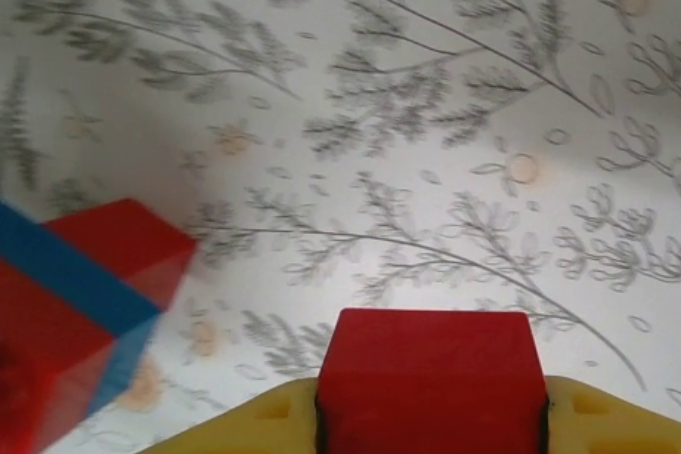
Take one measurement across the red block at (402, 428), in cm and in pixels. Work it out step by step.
True size ≈ 3.0 cm
Edge pixels: (324, 428), (542, 428)
Size in the image = 542 - 324 = 218 px
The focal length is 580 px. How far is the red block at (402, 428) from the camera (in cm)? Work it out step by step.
Distance from the camera = focal length · true size / size in the image = 580 · 3.0 / 218 = 8.0 cm
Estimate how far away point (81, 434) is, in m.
0.236
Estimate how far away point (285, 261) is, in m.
0.197
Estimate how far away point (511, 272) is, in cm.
17.9
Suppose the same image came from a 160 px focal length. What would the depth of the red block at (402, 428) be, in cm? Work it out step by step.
Distance from the camera = focal length · true size / size in the image = 160 · 3.0 / 218 = 2.2 cm
